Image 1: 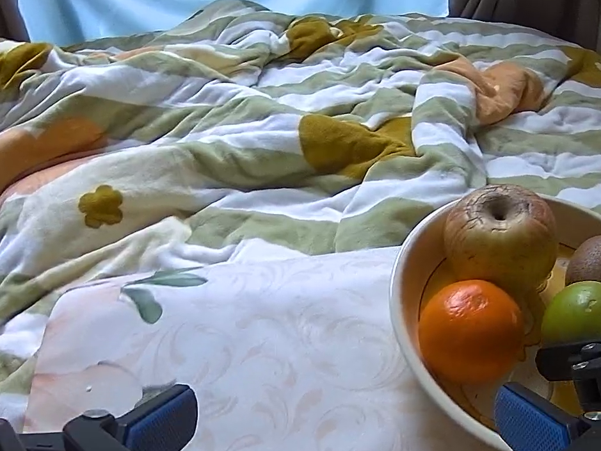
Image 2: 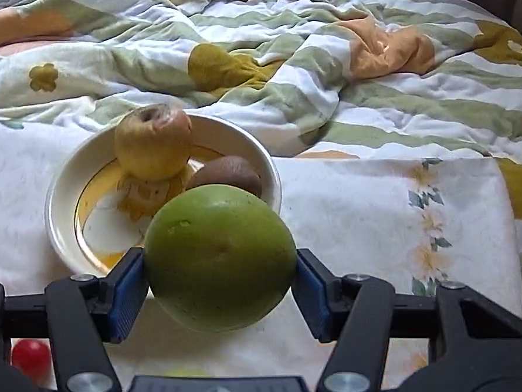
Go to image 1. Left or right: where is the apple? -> right
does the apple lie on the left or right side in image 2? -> left
